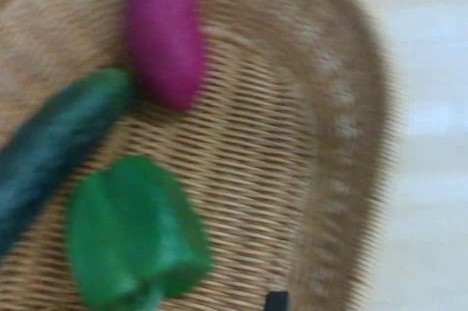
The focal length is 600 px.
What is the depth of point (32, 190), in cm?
32.2
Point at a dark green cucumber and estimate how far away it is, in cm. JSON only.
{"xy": [55, 141], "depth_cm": 33.2}
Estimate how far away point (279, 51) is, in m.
0.396
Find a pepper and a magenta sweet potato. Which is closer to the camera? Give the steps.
Pepper: pixel (137, 246), depth ~ 30.8 cm
Magenta sweet potato: pixel (162, 20), depth ~ 34.6 cm
Compare the depths: 30.8 < 34.6
Closer to the camera: pepper
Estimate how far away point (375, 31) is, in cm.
35.2
